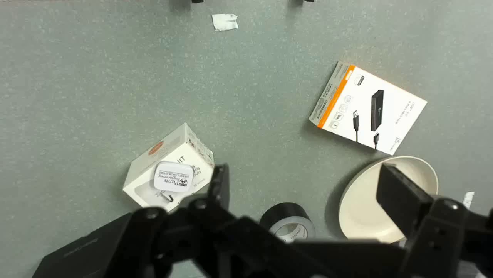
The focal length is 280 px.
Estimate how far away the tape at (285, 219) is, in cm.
63.3
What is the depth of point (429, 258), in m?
0.078
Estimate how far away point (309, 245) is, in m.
0.095
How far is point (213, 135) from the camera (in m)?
0.550
